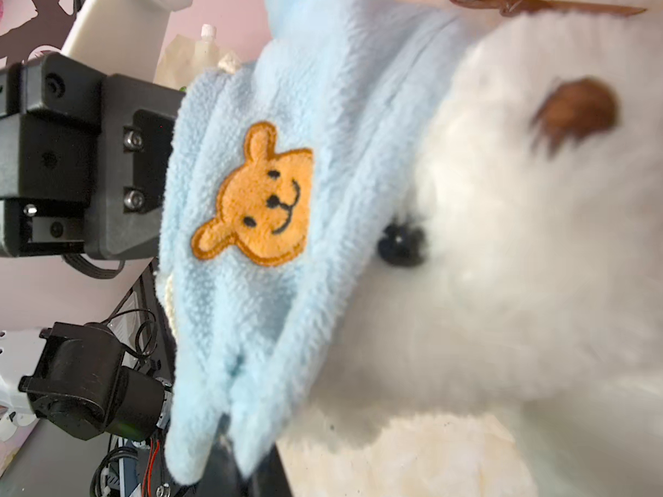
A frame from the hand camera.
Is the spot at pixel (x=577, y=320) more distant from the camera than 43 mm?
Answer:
Yes.
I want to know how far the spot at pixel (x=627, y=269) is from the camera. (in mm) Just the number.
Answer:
71
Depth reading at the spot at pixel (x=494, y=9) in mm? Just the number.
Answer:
412
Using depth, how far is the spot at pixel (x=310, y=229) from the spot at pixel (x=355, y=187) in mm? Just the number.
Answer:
12
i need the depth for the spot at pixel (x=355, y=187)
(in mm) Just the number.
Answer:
73
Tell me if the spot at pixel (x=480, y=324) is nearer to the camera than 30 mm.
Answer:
No.
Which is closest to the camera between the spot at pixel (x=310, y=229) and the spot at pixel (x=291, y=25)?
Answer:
spot at pixel (x=310, y=229)
